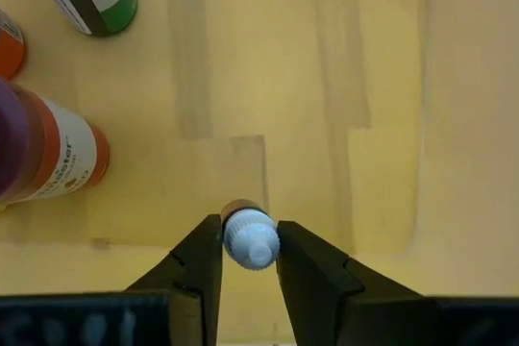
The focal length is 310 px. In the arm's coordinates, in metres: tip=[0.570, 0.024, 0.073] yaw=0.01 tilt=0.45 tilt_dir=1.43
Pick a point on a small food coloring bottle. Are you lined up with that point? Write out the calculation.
Small food coloring bottle: at (249, 239)
Going straight down, the gripper lands at: (252, 230)
Gap right in the image ≈ -0.005 m
Gap up in the image ≈ -0.001 m
Image right, in the arm's axes = (cos(yaw), sin(yaw)) = (cos(0.01), sin(0.01)) = (1.000, 0.010)
Image up, in the arm's axes = (-sin(yaw), cos(yaw)) = (-0.010, 1.000)
Move = gap right × image right + gap up × image up = -0.005 × (1.000, 0.010) + (-0.001) × (-0.010, 1.000) = (-0.005, -0.001) m
New position = tip + move = (0.570, 0.024) + (-0.005, -0.001) = (0.565, 0.023) m
Length of the move = √((-0.005)² + (-0.001)²) = 0.005 m
Lined up (within 0.02 m)? 0.005 < 0.02, so yes
